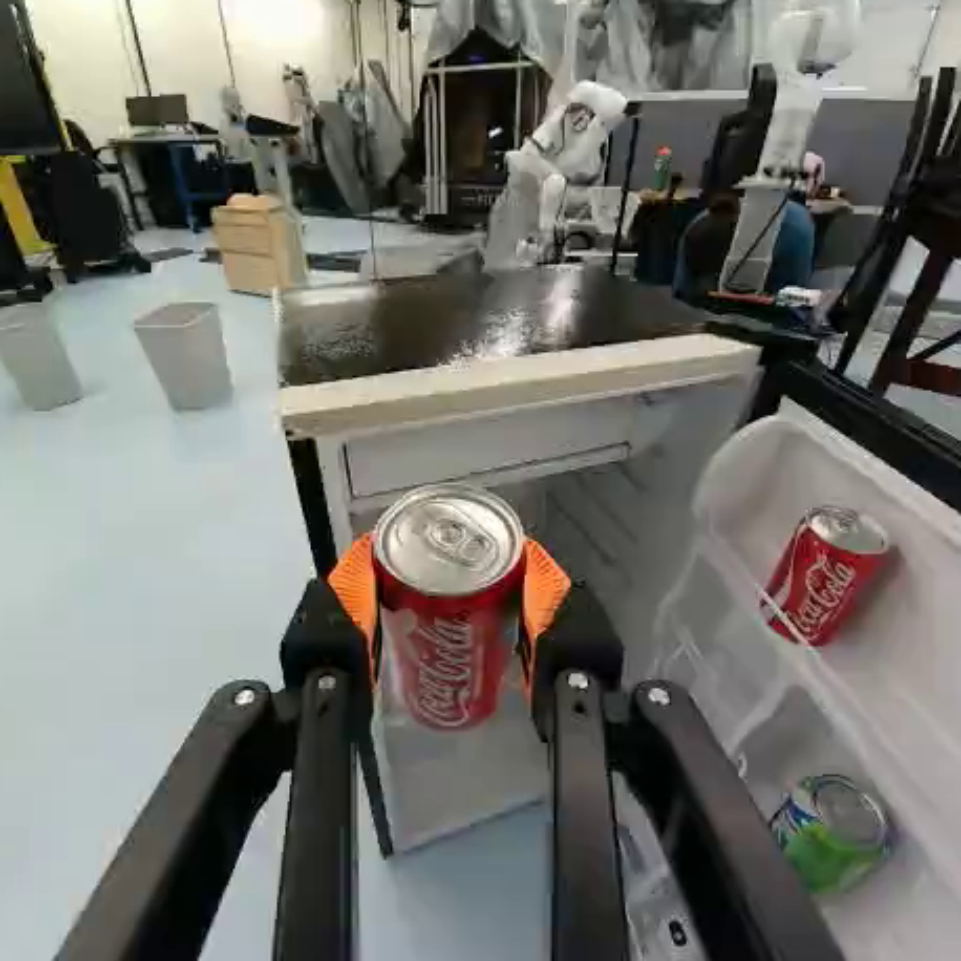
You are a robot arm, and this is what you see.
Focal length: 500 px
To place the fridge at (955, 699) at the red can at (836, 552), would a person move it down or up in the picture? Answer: up
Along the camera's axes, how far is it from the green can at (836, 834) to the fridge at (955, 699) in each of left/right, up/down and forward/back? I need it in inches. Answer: right: 1.6, up: 4.8, back: 2.0
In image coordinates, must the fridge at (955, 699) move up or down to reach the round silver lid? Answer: up
